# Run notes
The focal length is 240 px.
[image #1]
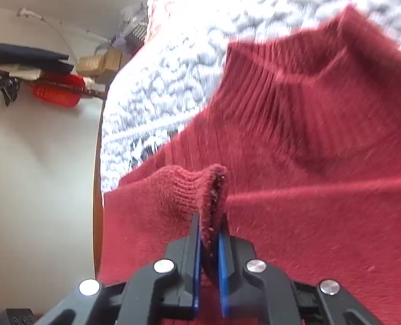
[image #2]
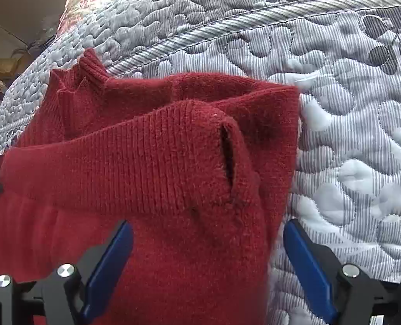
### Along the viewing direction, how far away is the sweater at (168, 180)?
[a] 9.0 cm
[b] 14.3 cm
b

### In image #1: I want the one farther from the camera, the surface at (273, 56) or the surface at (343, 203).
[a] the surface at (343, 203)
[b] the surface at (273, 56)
b

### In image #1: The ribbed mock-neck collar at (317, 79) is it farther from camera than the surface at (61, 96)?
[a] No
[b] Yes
a

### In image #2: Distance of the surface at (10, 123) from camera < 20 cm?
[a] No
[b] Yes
a

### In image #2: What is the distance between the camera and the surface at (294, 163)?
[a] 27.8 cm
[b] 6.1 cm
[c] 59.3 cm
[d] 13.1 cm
d

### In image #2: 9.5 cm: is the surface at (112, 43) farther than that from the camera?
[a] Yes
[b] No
a

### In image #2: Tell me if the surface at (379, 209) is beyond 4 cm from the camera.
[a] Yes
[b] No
a

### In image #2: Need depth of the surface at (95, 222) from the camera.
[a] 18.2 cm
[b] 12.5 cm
a

